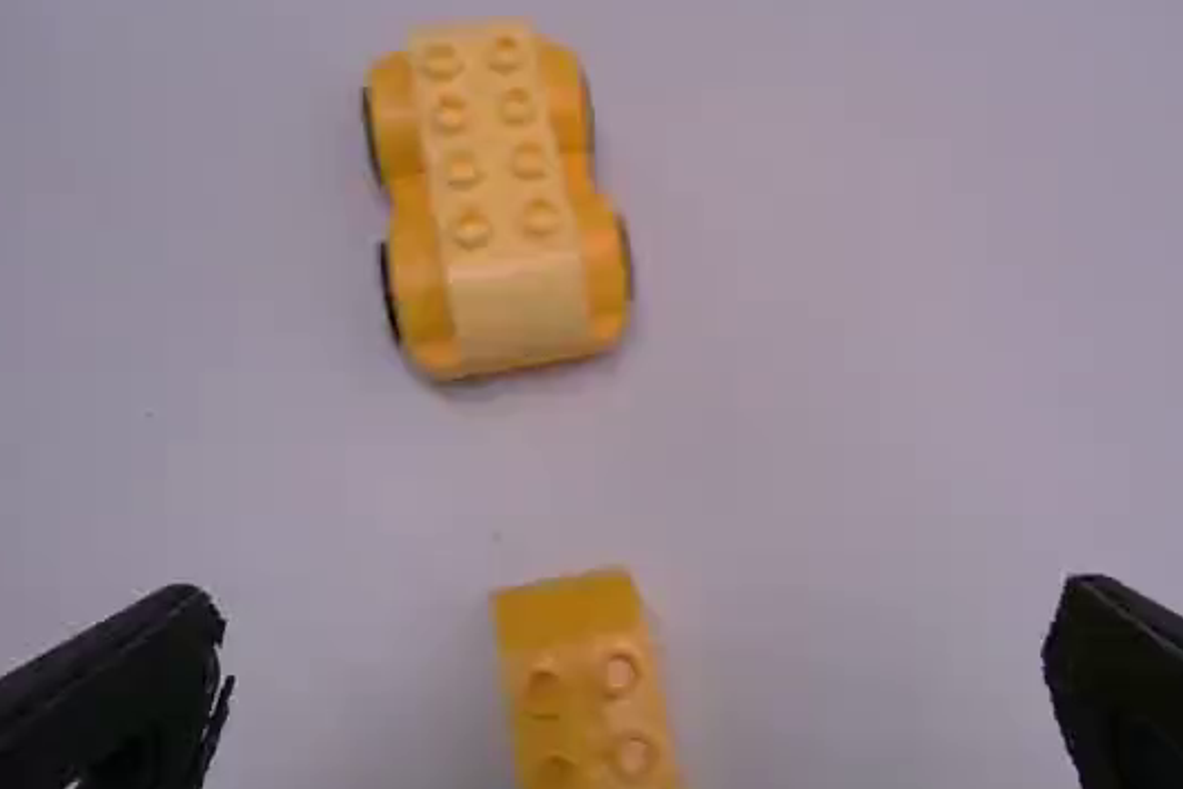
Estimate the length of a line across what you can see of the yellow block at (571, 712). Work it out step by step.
True span: about 3.2 cm
Endpoints: (509, 722), (666, 698)
Span in the image = sqrt((666 - 509)^2 + (722 - 698)^2) = 159 px
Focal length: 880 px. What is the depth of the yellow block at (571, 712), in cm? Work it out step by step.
Depth = focal length * true span / span in the image = 880 * 3.2 / 159 = 17.7 cm
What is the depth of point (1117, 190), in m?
0.281
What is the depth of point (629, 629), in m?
0.185
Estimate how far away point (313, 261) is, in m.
0.239
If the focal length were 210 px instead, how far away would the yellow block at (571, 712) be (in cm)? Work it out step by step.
Depth = focal length * true span / span in the image = 210 * 3.2 / 159 = 4.2 cm
